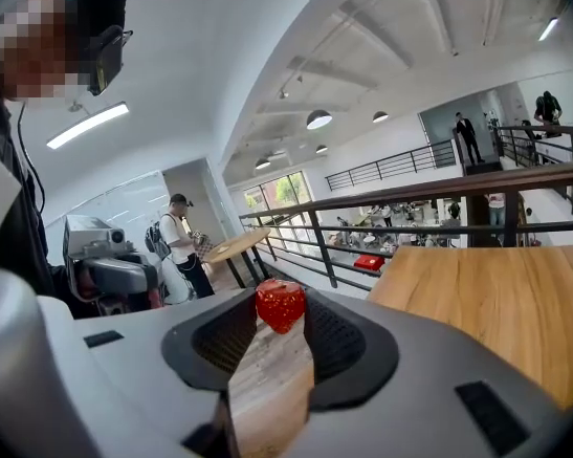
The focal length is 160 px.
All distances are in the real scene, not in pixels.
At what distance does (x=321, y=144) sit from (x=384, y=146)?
2938mm

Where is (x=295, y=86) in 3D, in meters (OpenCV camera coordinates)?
(0.250, -3.412, 2.957)

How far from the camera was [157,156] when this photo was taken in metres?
2.22

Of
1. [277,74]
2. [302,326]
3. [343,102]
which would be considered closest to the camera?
[277,74]

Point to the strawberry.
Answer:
[281,305]

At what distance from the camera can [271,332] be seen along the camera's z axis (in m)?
1.36

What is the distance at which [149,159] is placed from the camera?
2.16 meters

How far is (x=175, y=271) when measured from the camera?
230.3 cm

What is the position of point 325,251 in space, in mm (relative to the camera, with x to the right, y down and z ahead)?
(357, 205, 1444)

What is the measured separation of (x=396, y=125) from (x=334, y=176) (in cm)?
383.5

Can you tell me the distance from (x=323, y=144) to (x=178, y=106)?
6.34 meters

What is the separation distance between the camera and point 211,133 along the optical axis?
2.58 metres

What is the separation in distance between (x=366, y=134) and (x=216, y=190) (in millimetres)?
6069

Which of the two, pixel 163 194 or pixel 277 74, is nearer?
pixel 277 74

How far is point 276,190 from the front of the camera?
7.30 meters

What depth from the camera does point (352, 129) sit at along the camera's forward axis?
5600mm

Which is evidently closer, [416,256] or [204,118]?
[416,256]

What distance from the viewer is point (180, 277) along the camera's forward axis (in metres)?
2.35
